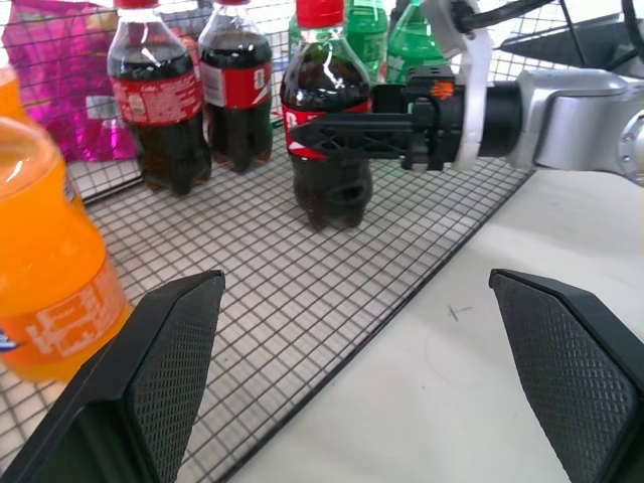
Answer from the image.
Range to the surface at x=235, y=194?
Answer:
about 34.9 centimeters
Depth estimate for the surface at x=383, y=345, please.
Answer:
about 23.3 centimeters
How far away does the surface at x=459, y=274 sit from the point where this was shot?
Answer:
about 27.9 centimeters
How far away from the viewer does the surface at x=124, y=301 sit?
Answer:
about 21.5 centimeters
